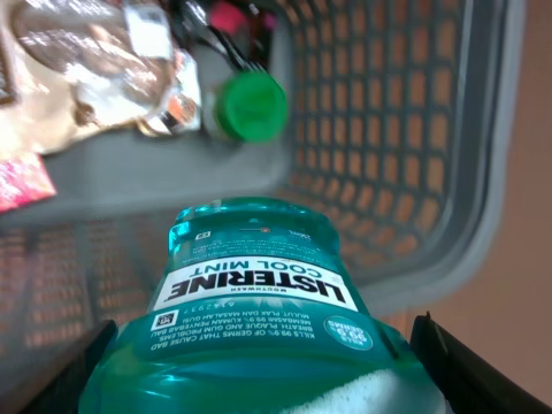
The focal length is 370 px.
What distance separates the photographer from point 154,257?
28.9 centimetres

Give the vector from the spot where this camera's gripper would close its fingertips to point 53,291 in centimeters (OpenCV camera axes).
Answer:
(-14.0, 2.1, 14.1)

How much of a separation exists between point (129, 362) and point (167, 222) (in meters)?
0.298

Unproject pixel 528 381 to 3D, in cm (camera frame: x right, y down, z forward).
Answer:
(36.4, 25.2, 54.1)

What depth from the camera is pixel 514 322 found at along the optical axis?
1.813ft

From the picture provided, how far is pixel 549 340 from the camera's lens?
0.514m

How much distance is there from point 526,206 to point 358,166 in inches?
12.20

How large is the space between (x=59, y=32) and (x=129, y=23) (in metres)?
0.061

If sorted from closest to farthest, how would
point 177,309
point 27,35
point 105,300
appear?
1. point 177,309
2. point 105,300
3. point 27,35

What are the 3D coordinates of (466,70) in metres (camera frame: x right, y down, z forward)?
(0.141, -0.101, 0.278)

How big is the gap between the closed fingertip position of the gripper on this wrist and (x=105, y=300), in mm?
172

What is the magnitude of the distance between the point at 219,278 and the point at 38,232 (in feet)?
0.982

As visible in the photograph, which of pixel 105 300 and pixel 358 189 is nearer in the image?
pixel 105 300

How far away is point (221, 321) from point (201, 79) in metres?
0.368

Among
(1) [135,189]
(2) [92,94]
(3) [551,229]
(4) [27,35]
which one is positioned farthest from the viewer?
(3) [551,229]

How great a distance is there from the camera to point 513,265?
54.9 cm

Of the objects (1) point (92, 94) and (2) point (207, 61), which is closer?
(1) point (92, 94)

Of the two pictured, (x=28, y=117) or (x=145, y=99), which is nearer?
(x=28, y=117)

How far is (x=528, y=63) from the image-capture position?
512 mm

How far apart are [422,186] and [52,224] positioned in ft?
1.111

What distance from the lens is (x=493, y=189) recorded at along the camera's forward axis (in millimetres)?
278

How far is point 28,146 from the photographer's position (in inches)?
12.26

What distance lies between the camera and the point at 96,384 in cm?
7.4

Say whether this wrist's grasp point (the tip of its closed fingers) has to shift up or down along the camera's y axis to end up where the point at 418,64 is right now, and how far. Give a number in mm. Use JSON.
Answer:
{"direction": "up", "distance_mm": 151}

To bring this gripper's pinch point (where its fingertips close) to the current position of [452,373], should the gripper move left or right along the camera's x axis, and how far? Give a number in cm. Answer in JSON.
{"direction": "right", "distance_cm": 3.8}

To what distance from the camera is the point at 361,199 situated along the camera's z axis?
1.216 ft

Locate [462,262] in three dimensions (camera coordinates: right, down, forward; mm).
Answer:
(135, 40, 271)
